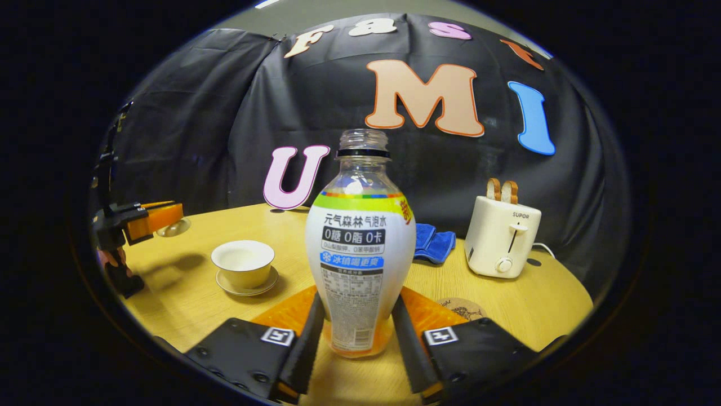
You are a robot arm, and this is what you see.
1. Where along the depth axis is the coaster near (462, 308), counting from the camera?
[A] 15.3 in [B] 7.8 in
[B]
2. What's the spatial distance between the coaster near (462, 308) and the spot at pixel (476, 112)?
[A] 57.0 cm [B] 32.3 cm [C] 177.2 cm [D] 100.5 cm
[A]
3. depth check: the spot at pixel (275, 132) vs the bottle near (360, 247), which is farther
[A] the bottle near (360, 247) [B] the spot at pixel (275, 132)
[B]
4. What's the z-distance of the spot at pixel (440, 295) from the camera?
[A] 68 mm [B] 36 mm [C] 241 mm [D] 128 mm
[C]
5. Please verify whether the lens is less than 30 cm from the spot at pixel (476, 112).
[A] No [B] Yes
[A]
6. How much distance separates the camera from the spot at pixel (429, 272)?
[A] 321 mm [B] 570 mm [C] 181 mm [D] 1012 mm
[A]
